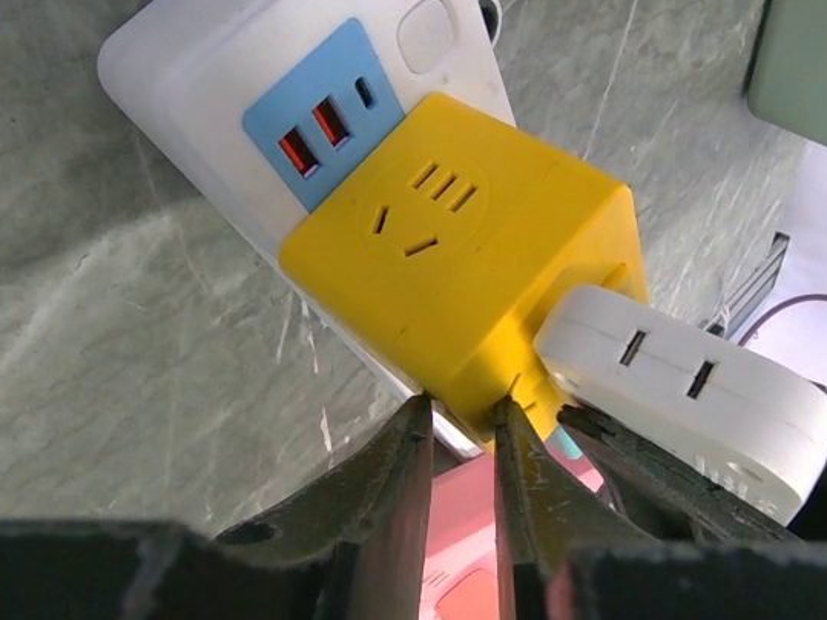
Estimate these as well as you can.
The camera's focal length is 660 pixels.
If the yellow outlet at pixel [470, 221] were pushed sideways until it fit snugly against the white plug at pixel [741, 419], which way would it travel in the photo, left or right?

right

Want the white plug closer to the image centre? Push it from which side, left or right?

right

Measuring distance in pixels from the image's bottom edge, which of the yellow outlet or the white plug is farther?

the yellow outlet

